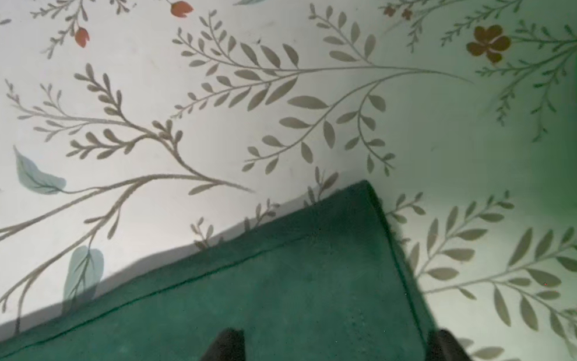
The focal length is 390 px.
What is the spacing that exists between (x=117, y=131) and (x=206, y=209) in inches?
1.88

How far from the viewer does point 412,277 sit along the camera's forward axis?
14.3 centimetres

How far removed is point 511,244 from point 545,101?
2.01 inches

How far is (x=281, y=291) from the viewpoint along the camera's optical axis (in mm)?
152

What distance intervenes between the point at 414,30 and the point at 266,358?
12.7 centimetres

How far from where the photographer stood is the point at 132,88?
16.7cm

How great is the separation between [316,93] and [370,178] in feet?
0.122

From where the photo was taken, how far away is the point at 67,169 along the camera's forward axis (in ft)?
0.563

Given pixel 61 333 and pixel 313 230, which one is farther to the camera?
pixel 61 333

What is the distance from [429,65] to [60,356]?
17.4 centimetres

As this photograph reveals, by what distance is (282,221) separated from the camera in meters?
0.152

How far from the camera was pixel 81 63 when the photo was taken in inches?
6.76

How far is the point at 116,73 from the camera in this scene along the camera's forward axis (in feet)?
0.552

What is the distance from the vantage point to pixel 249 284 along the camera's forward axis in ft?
0.506

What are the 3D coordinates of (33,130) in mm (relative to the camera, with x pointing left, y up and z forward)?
(103, 21, 175)

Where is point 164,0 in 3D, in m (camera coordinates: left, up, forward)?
(0.051, 0.071, 0.164)

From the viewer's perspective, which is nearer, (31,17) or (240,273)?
(240,273)

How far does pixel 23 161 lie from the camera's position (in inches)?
6.92

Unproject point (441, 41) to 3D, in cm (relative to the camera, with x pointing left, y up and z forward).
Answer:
(-5.9, 5.0, 14.1)

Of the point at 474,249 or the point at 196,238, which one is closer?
the point at 474,249
